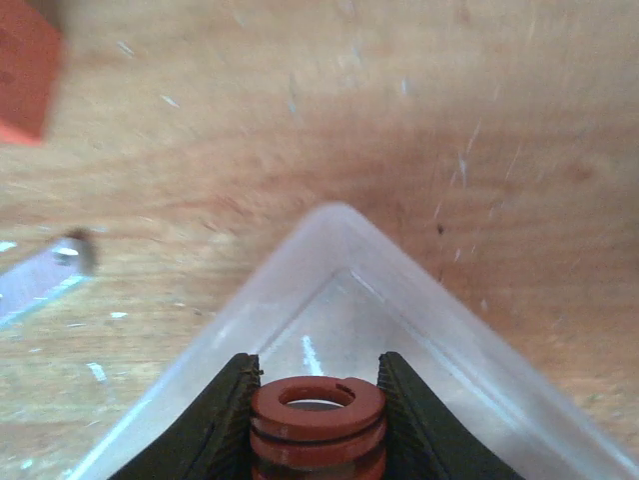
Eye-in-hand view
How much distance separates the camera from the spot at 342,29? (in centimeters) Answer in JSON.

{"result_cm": 17.6}

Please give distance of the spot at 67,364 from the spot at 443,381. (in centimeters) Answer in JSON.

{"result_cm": 16.3}

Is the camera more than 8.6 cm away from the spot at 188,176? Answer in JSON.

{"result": true}

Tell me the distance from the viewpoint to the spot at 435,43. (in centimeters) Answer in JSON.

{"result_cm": 17.1}

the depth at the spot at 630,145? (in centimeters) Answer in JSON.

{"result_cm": 15.7}

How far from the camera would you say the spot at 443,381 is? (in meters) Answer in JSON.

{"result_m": 0.153}

